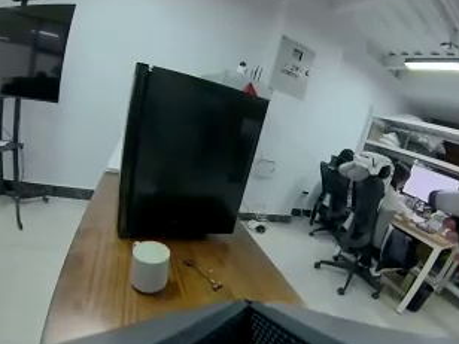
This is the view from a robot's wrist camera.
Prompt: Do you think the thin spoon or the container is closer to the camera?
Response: The container.

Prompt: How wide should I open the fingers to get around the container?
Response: About 3.1 inches.

